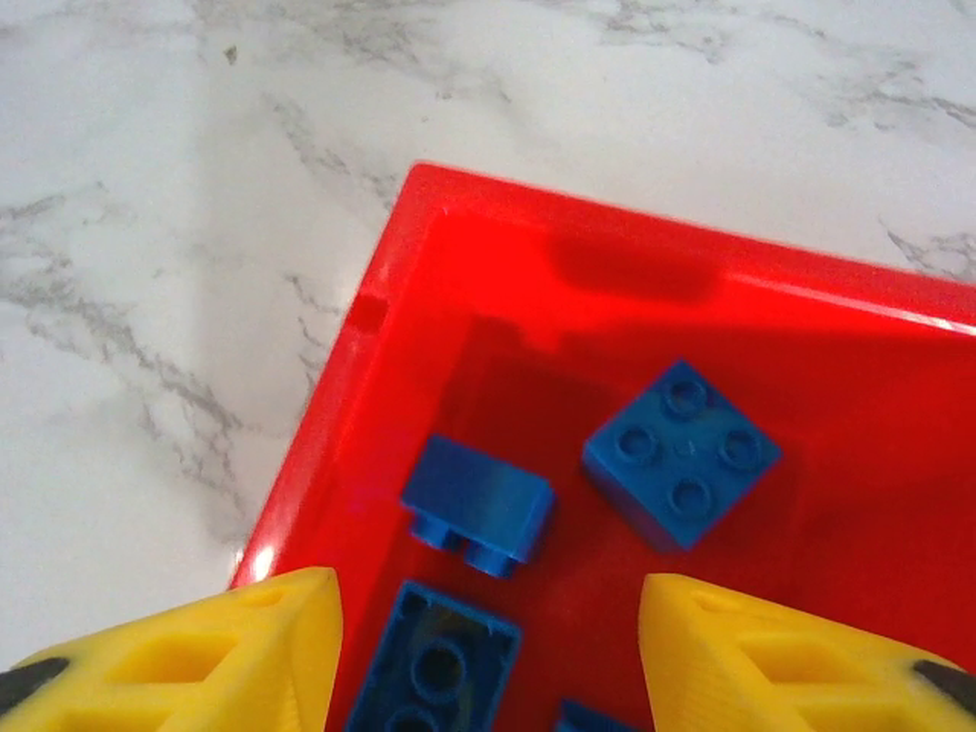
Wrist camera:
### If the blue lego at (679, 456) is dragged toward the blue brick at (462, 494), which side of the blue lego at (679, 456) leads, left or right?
Left

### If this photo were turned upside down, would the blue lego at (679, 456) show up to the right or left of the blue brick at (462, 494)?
Left

